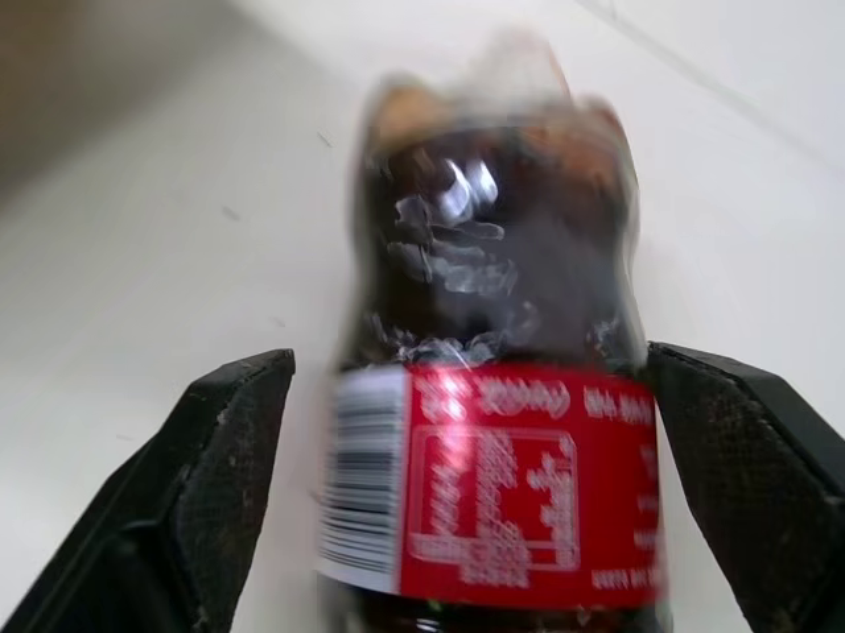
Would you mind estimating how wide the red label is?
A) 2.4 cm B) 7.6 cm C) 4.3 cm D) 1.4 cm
C

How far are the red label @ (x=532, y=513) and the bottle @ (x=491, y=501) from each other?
0.6 cm

